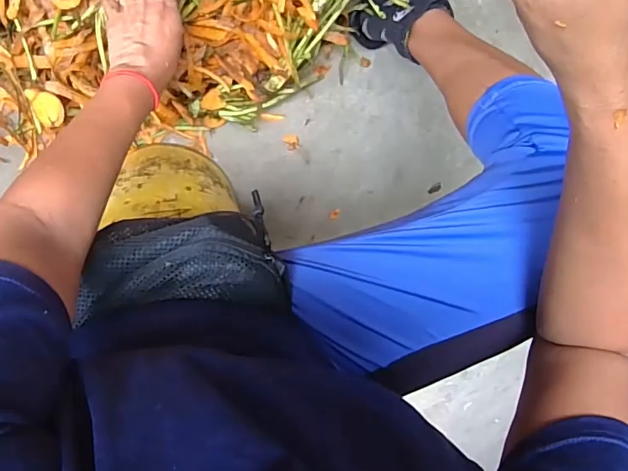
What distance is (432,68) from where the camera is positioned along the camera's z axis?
21.73 inches

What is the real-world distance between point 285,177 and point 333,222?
5.50 inches

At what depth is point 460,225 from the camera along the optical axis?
40.6cm

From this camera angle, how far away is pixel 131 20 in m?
0.449

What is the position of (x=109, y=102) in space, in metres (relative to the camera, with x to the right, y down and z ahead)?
(-0.169, -0.111, 0.397)

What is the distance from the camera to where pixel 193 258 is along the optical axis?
1.258 feet

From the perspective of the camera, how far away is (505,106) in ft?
1.421

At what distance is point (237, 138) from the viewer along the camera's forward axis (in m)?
0.769

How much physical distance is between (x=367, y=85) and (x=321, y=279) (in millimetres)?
434

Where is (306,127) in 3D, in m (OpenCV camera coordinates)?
(-0.010, -0.166, 0.795)

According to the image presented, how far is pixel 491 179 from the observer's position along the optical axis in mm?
412

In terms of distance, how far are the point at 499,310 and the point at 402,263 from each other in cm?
9.0

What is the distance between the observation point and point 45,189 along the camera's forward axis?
310 millimetres

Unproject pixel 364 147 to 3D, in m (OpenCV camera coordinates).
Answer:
(0.086, -0.142, 0.850)

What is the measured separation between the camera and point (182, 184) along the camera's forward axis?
2.140 ft
